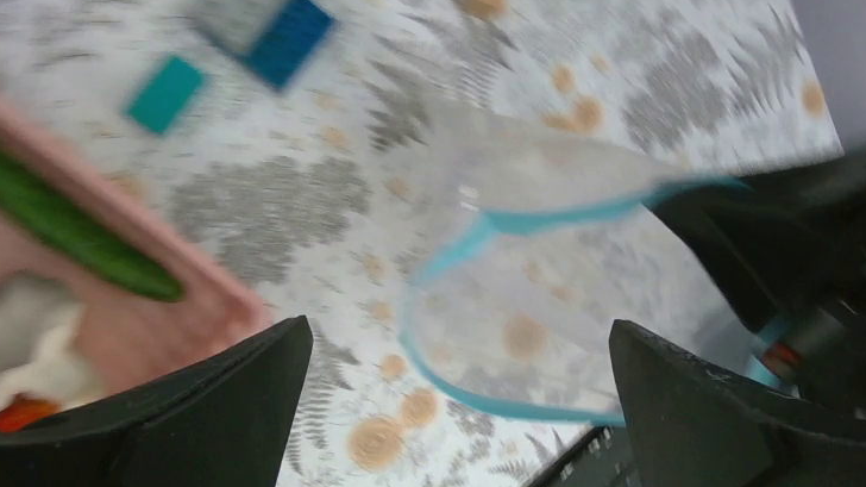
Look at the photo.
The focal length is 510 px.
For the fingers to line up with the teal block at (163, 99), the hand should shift 185 millimetres left.
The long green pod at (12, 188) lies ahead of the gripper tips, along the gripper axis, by 121 millimetres.
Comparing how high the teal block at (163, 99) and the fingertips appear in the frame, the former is higher.
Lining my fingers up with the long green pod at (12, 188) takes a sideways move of 238 millimetres left.
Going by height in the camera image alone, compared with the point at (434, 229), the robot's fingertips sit lower.
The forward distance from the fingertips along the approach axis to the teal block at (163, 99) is 199 millimetres.
